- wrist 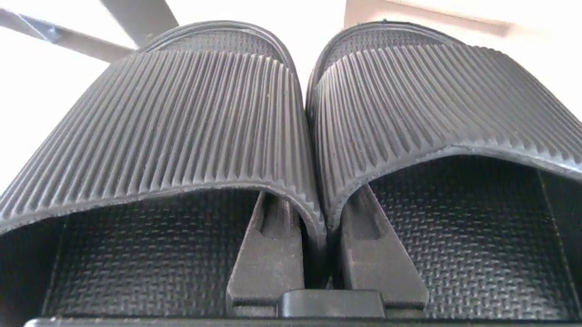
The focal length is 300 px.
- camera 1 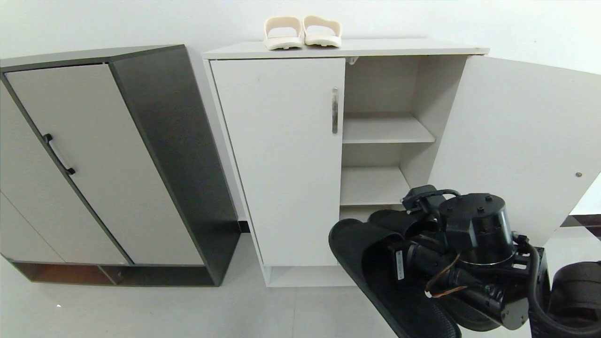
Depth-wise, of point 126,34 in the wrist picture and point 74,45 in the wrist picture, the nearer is point 126,34 in the wrist picture.
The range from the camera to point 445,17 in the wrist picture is forty-one centimetres.
